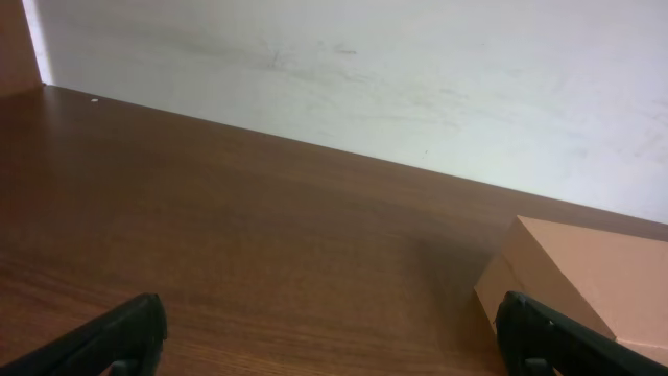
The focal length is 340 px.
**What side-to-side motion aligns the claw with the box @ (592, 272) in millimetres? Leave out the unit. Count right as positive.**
+202

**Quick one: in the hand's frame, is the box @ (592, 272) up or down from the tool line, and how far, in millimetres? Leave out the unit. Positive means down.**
+103

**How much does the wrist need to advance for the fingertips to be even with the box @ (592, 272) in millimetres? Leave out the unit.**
138

